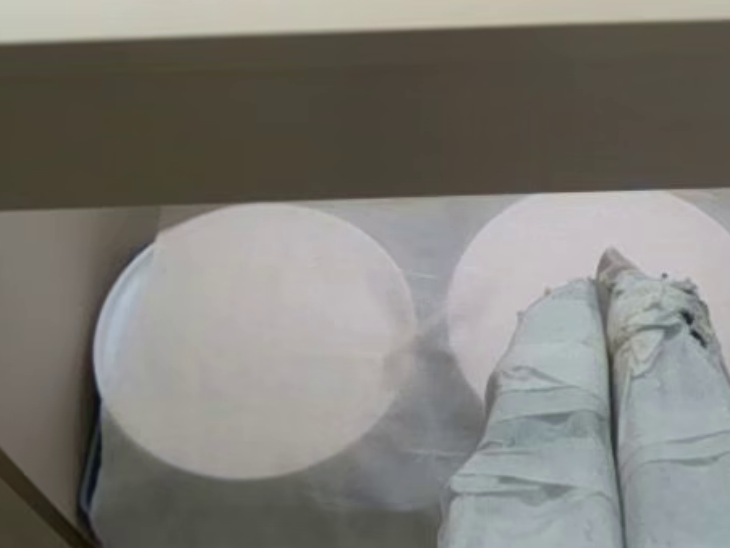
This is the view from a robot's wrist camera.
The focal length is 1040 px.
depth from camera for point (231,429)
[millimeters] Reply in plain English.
I'd say 776 millimetres.
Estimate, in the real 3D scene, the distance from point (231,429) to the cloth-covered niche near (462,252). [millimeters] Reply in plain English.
Best guess: 230 millimetres.
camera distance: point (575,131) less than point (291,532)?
yep
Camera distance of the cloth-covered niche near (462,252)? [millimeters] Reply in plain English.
I'd estimate 844 millimetres.
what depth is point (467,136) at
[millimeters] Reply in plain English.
It's roughly 420 millimetres from the lens.
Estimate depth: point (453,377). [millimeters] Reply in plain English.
Its depth is about 775 millimetres.
